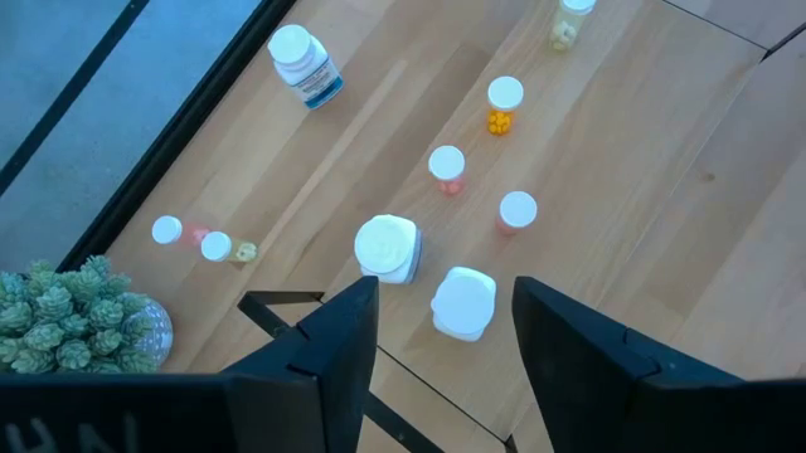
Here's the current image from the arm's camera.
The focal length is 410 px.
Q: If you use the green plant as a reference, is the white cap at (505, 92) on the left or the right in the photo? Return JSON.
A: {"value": "right"}
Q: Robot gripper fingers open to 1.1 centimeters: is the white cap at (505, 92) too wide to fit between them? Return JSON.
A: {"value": true}
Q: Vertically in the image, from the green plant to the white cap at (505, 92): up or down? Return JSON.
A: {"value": "up"}
